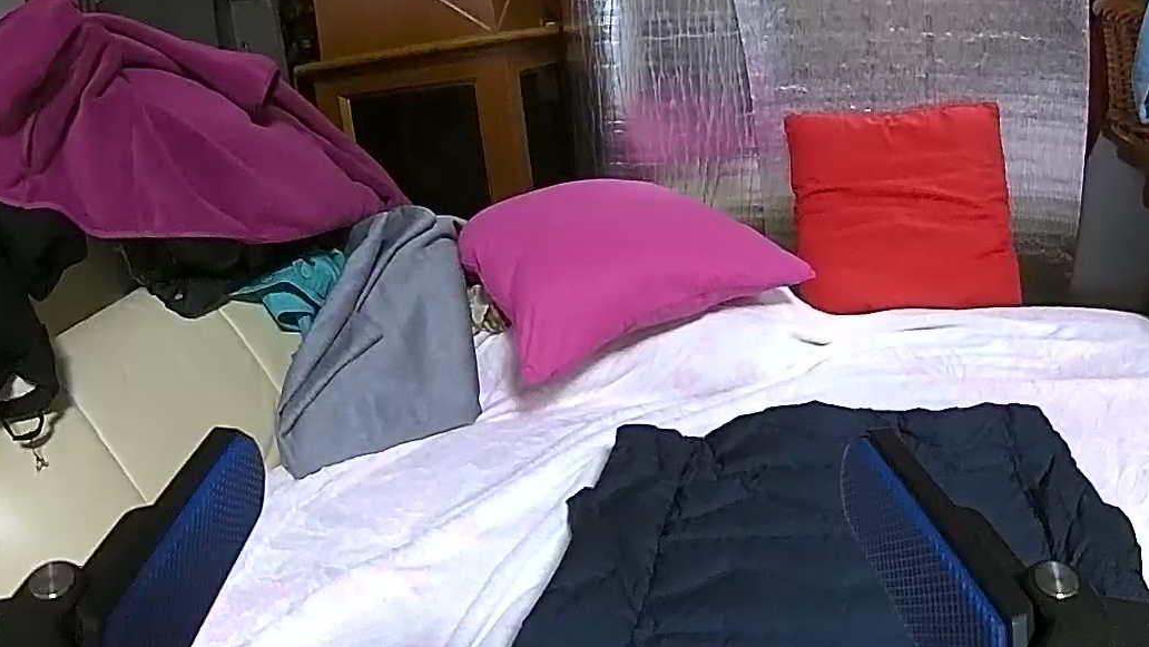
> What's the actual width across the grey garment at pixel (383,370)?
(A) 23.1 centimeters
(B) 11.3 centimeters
A
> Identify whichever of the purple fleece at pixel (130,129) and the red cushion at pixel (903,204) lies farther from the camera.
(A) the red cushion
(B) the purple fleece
A
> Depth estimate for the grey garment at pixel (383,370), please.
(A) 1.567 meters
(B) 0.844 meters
B
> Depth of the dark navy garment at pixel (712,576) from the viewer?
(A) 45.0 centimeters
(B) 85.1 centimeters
A
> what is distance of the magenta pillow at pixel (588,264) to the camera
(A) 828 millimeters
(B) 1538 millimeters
A
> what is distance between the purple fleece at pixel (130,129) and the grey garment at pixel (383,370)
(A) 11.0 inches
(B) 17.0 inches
B
